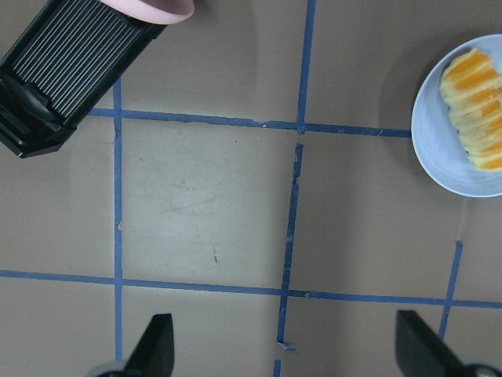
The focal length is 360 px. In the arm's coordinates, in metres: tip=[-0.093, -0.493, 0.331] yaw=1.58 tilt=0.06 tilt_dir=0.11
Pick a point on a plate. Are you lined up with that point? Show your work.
Plate: pixel (440, 151)
Spot straight below the gripper: (262, 188)
Offset right in the image ≈ 0.235 m
Offset up in the image ≈ 0.047 m
Image right, in the arm's axes = (cos(yaw), sin(yaw)) = (cos(1.58), sin(1.58)) = (-0.009, 1.000)
Image up, in the arm's axes = (-sin(yaw), cos(yaw)) = (-1.000, -0.009)
Move = offset right * image right + offset up * image up = 0.235 * (-0.009, 1.000) + 0.047 * (-1.000, -0.009) = (-0.049, 0.235) m
New position = tip + move = (-0.093, -0.493) + (-0.049, 0.235) = (-0.142, -0.258) m
Distance to move = sqrt((-0.049)^2 + 0.235^2) = 0.240 m
Lined up (within 0.02 m)? 0.240 >= 0.02, so no
